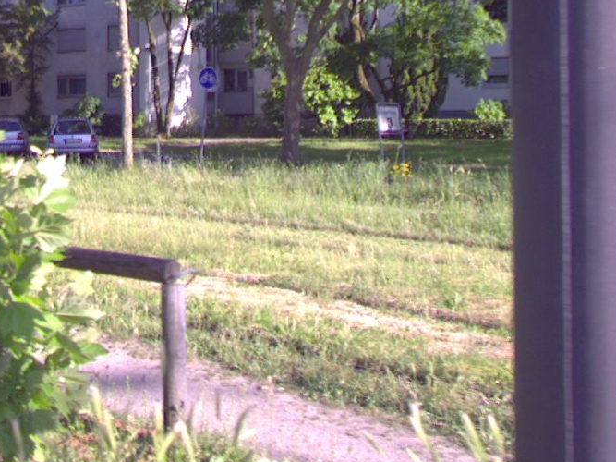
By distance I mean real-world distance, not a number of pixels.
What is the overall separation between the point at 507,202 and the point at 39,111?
150 feet

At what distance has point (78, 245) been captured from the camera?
9.31 meters

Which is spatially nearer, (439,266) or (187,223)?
(439,266)

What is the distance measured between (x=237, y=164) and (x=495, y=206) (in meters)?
14.2

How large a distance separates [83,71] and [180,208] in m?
42.8

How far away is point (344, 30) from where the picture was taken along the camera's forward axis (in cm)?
4716

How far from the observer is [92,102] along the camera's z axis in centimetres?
4782

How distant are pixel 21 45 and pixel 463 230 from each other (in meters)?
44.6

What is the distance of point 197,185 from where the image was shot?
16588 millimetres

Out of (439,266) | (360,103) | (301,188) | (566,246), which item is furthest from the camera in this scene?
(360,103)

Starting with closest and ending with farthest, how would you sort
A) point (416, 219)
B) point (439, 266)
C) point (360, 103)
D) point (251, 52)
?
point (439, 266) → point (416, 219) → point (360, 103) → point (251, 52)

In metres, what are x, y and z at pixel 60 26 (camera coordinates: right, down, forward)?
(-14.79, -11.95, 53.80)

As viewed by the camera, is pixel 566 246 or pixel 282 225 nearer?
pixel 566 246

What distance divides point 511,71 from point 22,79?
85.5 feet

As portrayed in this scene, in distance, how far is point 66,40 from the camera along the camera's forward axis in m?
53.9

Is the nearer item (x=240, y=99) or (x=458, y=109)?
(x=458, y=109)

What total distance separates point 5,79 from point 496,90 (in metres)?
26.3

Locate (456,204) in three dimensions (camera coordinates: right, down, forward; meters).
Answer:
(2.10, -0.41, 14.58)

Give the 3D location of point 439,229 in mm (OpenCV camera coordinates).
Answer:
(1463, -40, 11598)

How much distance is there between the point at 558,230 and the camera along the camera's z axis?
1112 cm

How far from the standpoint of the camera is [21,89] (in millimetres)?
51084

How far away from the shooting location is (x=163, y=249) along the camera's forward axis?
9.29 m

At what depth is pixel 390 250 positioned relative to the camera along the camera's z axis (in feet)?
31.0
